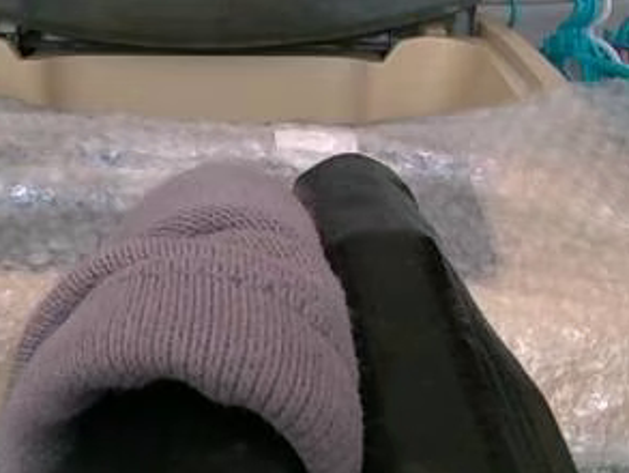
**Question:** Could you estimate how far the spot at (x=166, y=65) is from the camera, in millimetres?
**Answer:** 690

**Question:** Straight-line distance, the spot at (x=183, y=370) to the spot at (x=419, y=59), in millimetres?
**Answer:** 644

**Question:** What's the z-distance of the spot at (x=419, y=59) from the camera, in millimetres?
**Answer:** 678

